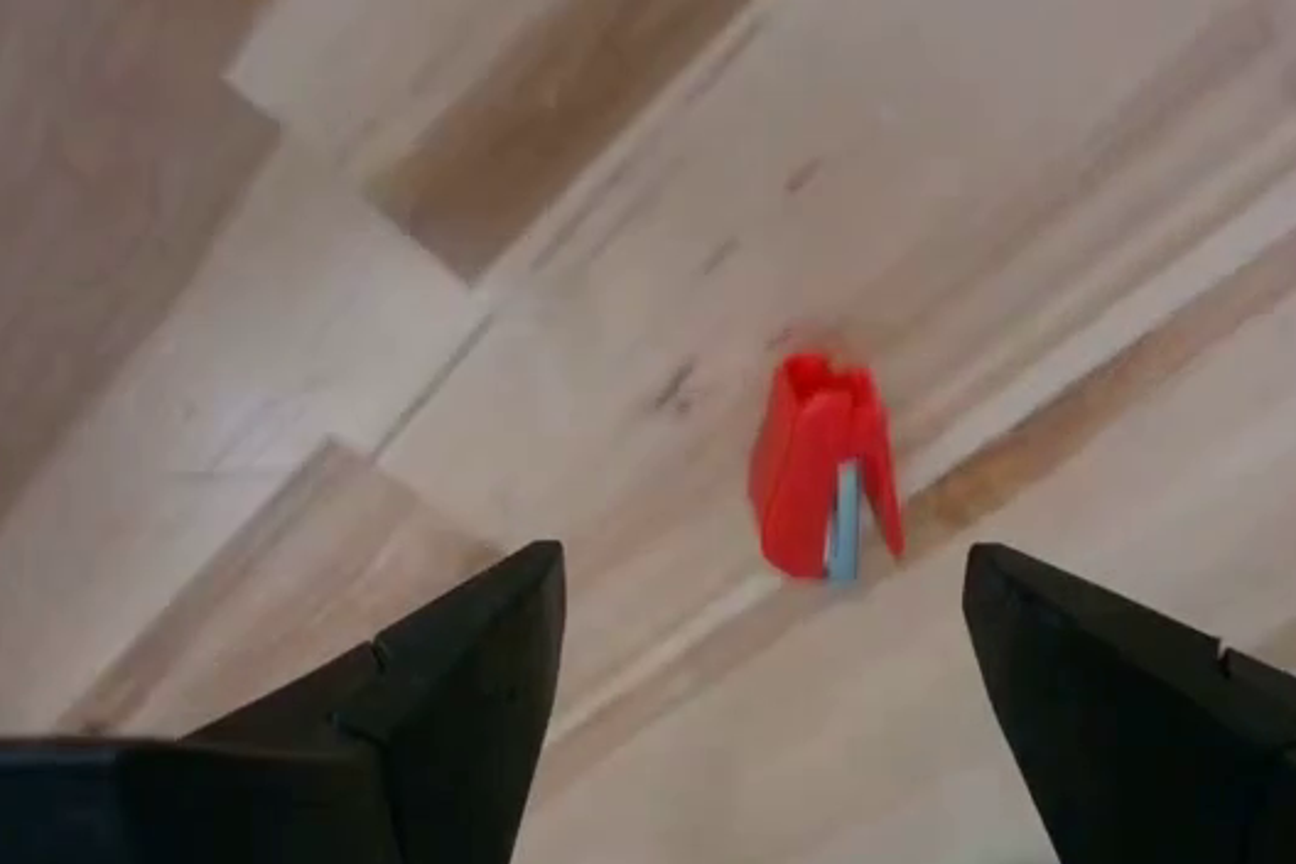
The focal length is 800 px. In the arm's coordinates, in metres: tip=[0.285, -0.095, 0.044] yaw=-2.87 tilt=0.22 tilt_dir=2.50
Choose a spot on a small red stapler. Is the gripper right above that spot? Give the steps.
Small red stapler: pixel (825, 462)
Going straight down, the gripper lands at: (713, 436)
Error right in the image ≈ 0.015 m
Error up in the image ≈ 0.003 m
Image right, in the arm's axes = (cos(yaw), sin(yaw)) = (cos(-2.87), sin(-2.87)) = (-0.963, -0.268)
Image up, in the arm's axes = (-sin(yaw), cos(yaw)) = (0.268, -0.963)
Move = error right × image right + error up × image up = 0.015 × (-0.963, -0.268) + 0.003 × (0.268, -0.963) = (-0.014, -0.007) m
Goal = tip + move = (0.285, -0.095) + (-0.014, -0.007) = (0.271, -0.102) m
Distance to move = √((-0.014)² + (-0.007)²) = 0.016 m
Lined up (within 0.02 m)? 0.016 < 0.02, so yes
